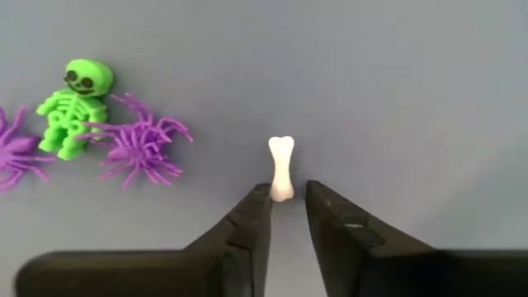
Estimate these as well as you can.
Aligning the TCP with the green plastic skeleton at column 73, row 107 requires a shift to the left.
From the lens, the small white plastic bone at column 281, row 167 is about 10 cm away.
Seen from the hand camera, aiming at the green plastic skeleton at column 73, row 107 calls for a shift up.
